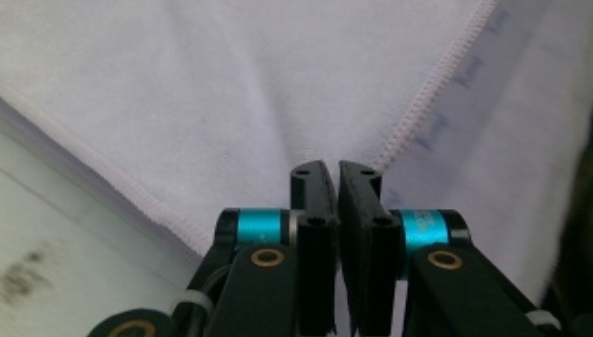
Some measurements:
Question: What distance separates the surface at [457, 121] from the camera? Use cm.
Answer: ~20.7 centimeters

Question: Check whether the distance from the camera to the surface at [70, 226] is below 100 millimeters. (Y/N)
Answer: N

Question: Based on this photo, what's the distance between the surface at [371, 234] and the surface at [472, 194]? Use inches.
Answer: ~4.8 inches

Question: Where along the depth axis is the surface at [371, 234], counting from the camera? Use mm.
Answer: ~79 millimeters

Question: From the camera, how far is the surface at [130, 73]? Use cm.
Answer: ~20.2 centimeters

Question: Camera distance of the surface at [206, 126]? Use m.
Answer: ~0.185 meters

